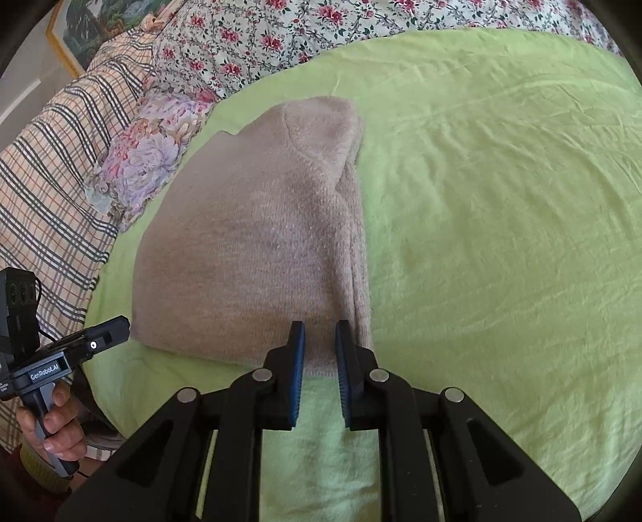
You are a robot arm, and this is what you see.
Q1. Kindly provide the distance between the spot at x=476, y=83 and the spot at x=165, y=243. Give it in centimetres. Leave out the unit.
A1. 40.0

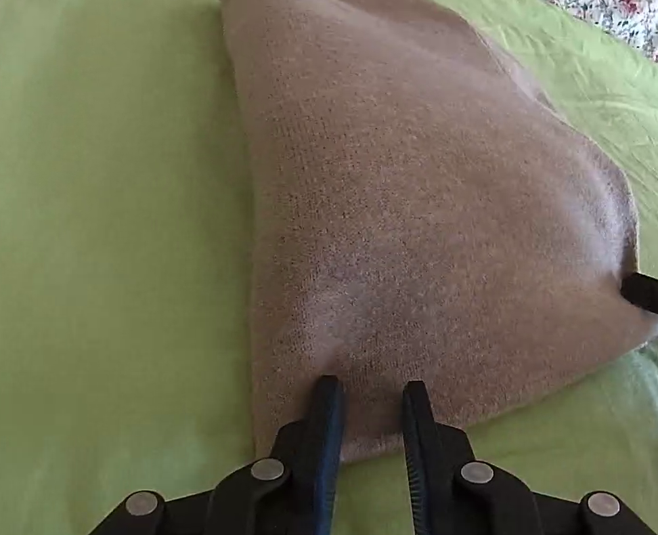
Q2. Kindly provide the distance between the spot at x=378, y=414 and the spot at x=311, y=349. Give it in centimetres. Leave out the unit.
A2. 2.8

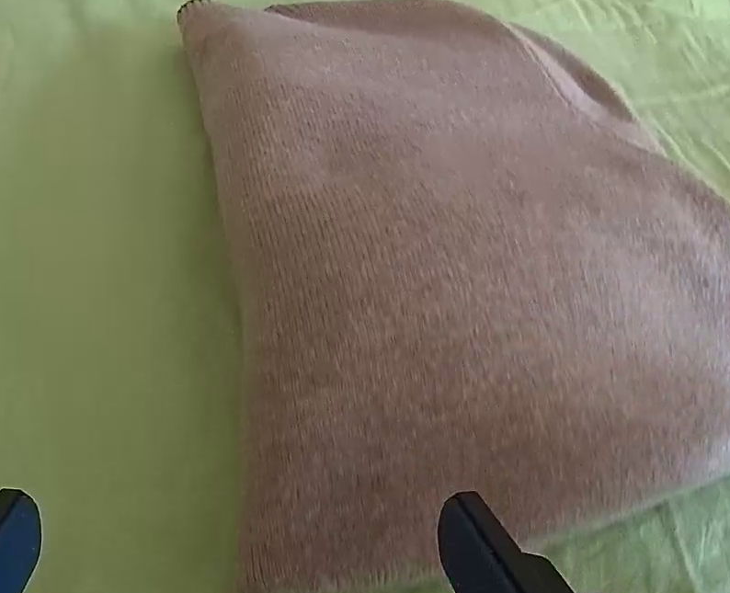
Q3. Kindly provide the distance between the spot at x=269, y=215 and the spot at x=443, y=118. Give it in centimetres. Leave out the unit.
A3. 8.9

